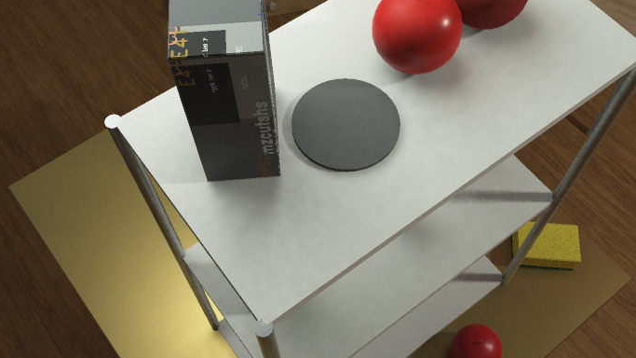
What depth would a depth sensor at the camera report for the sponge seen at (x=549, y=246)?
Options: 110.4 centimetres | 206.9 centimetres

110.4 centimetres

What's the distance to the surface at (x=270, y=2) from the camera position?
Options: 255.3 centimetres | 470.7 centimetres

255.3 centimetres

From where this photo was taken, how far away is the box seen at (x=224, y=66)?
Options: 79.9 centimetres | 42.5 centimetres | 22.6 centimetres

42.5 centimetres

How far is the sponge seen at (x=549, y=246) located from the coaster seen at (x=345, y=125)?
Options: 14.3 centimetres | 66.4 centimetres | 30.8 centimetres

66.4 centimetres

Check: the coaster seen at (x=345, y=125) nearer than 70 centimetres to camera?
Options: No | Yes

Yes

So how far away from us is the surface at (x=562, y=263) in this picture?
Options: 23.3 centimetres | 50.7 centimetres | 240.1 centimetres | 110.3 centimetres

110.3 centimetres

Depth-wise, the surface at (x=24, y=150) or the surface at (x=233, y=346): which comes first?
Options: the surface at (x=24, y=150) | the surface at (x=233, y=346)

the surface at (x=233, y=346)

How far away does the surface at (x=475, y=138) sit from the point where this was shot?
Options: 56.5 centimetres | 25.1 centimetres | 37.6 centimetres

56.5 centimetres

